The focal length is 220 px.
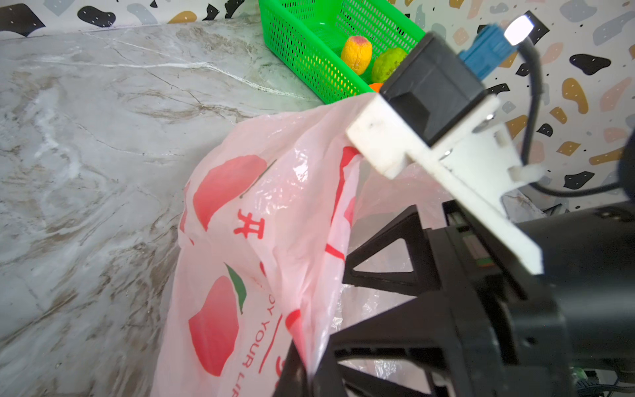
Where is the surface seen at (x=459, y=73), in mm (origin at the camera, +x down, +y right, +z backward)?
(-46, 53, -80)

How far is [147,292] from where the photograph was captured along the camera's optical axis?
0.226 meters

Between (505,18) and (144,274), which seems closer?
(144,274)

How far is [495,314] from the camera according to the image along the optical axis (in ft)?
0.247

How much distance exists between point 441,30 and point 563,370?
0.649 meters

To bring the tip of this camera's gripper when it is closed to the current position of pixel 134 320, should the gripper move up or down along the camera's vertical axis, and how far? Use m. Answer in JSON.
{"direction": "down", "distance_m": 0.049}

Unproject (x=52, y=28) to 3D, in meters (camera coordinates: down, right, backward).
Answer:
(-0.269, -0.413, -0.354)

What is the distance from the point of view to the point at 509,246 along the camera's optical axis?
0.090 m

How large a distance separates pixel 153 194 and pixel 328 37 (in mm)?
498

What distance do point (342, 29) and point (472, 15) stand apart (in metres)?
0.270

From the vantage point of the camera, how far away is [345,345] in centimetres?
9.9

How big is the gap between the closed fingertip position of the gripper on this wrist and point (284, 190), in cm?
6.0

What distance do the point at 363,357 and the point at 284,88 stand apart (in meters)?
0.424

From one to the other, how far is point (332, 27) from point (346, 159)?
0.590m

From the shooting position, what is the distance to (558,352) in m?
0.067

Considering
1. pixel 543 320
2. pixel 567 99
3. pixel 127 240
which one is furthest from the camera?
pixel 567 99

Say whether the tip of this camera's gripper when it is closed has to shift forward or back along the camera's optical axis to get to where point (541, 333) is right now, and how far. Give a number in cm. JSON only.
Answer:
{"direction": "back", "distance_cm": 2.7}

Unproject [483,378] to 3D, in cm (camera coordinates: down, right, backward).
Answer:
(4.9, 5.3, -6.9)

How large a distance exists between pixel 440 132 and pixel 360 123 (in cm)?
3.1

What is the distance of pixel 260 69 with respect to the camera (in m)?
0.420

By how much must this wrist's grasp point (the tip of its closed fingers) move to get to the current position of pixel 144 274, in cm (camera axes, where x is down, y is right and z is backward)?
(1.2, -17.6, -13.8)

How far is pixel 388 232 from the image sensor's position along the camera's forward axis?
16.3 cm

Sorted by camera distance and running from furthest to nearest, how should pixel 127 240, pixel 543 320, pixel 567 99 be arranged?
pixel 567 99
pixel 127 240
pixel 543 320

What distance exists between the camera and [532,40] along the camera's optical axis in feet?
1.372

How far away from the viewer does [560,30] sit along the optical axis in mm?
391

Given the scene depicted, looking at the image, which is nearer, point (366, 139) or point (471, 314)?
point (471, 314)

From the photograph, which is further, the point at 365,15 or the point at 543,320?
the point at 365,15
